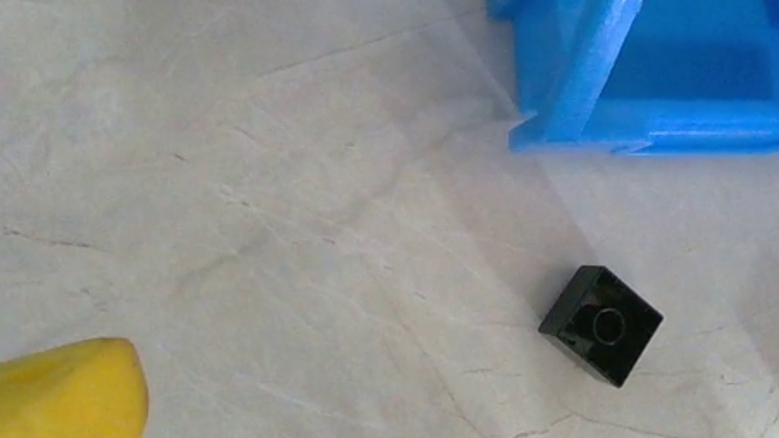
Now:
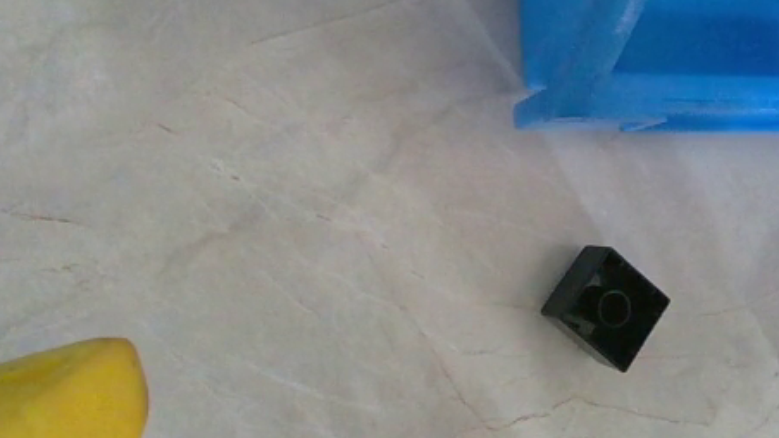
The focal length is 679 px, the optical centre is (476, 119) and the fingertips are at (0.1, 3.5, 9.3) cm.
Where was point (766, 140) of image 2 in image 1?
[754, 162]
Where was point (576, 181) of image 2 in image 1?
[571, 203]
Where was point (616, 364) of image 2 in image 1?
[611, 380]
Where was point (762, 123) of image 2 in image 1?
[748, 145]
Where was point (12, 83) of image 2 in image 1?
[35, 116]
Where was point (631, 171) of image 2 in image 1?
[624, 193]
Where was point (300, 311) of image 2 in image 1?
[307, 331]
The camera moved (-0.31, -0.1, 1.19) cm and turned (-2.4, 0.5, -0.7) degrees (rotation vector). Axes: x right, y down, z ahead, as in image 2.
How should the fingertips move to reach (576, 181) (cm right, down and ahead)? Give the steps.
Match in image 1: (571, 203)
Lens distortion: small
Without the rotation = (571, 203) rotated by (2.4, -0.5, 0.7) degrees = (564, 175)
Parallax in x = 564 - 576 = -12 px
Pixels from centre = 564 - 476 = 88 px
Depth = (focal length × move right - pixels from centre × move ahead) / parallax = (679 × (-0.31) - 88 × 1.19) / (-12) = (-210.49 - 104.72) / (-12) = -315.21 / (-12) = 26.3 cm
Right of the camera = (x - centre x) × depth / focal length = (576 - 476) × 26.3 / 679 = 3.9 cm
Down from the camera = (y - centre y) × depth / focal length = (181 - 119) × 26.3 / 679 = 2.4 cm
Offset = (right, down, depth) - fingertips = (3.9, 2.4, 26.3) - (0.1, 3.5, 9.3) = (3.8, -1.1, 17.0) cm
Would closing now pinch that exact spot? no
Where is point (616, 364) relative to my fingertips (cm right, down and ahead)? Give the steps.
Match in image 1: (611, 380)
Lens distortion: small
Without the rotation = (611, 380) rotated by (2.4, -0.5, 0.7) degrees = (600, 349)
Parallax in x = 600 - 616 = -16 px
Pixels from centre = 600 - 476 = 124 px
Depth = (focal length × move right - pixels from centre × move ahead) / parallax = (679 × (-0.31) - 124 × 1.19) / (-16) = (-210.49 - 147.56) / (-16) = -358.05 / (-16) = 22.4 cm
Right of the camera = (x - centre x) × depth / focal length = (616 - 476) × 22.4 / 679 = 4.6 cm
Down from the camera = (y - centre y) × depth / focal length = (364 - 119) × 22.4 / 679 = 8.1 cm
Offset = (right, down, depth) - fingertips = (4.6, 8.1, 22.4) - (0.1, 3.5, 9.3) = (4.5, 4.6, 13.1) cm
Would closing now pinch that exact spot? no
